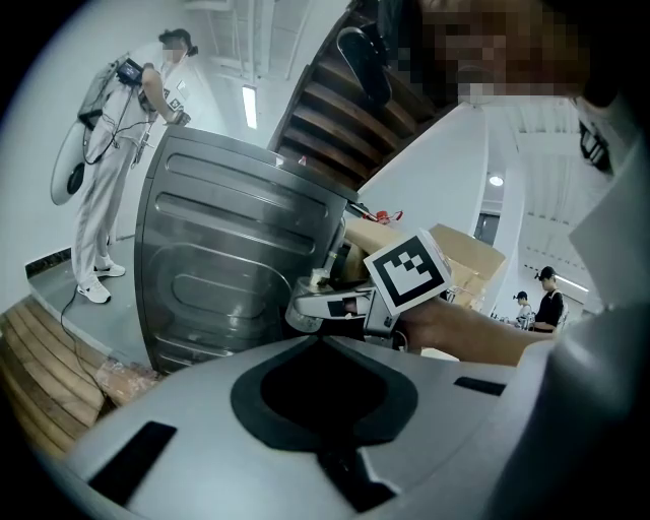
* **camera depth of the bottle located at [306, 324]:** 23 centimeters
* **farther item, point [405, 328] vs point [315, 152]:** point [315, 152]
* **point [269, 317] camera distance:** 42 centimeters
* **camera depth of point [362, 159]:** 178 centimeters
* **depth to point [379, 157]:** 169 centimeters
